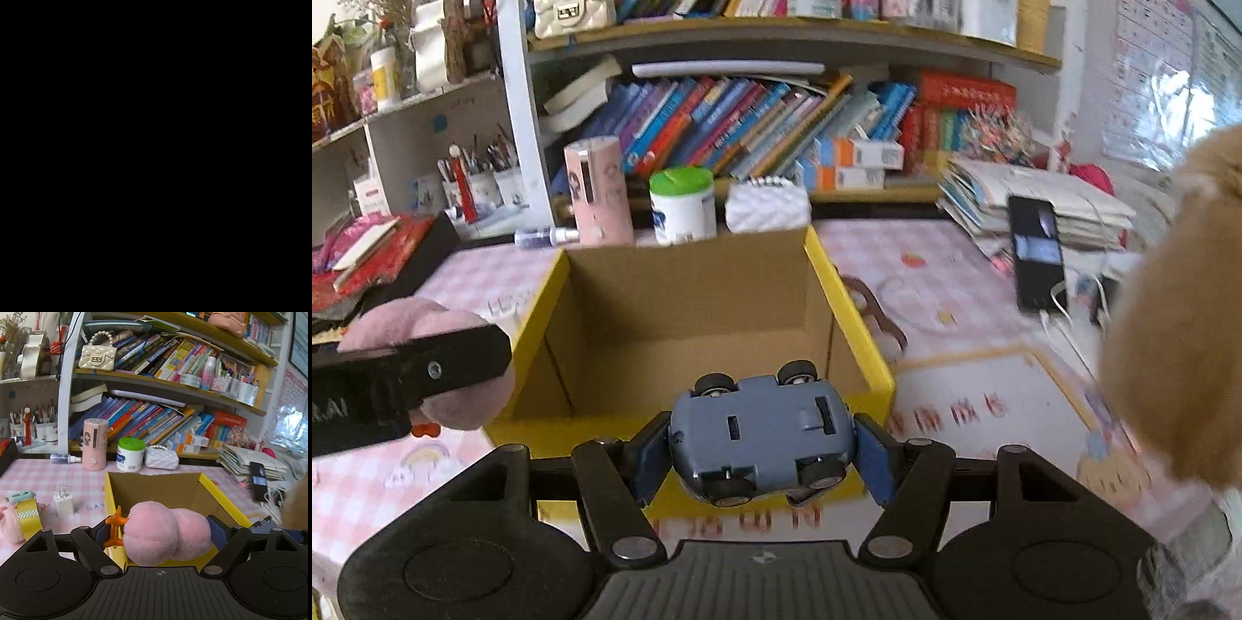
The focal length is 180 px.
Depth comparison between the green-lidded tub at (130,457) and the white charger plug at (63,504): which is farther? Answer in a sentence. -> Seen from the camera, of the green-lidded tub at (130,457) and the white charger plug at (63,504) the further one is the green-lidded tub.
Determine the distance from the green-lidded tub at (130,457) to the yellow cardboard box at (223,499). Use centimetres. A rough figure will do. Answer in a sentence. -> Taking depth into account, the green-lidded tub at (130,457) and the yellow cardboard box at (223,499) are 34 cm apart.
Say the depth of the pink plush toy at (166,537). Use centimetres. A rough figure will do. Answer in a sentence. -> The distance from the camera to the pink plush toy at (166,537) is 11 cm.
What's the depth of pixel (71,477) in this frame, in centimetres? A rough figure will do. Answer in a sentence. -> Pixel (71,477) has a depth from the camera of 52 cm.
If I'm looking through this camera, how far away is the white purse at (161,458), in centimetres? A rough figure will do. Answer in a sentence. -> Relative to the camera, the white purse at (161,458) sits at a depth of 66 cm.
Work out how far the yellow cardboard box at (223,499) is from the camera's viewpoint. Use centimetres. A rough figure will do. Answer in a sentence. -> The yellow cardboard box at (223,499) lies at roughly 36 cm from the camera.
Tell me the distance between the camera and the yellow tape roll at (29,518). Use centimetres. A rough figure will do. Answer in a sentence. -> The z-distance from the camera to the yellow tape roll at (29,518) is 25 cm.
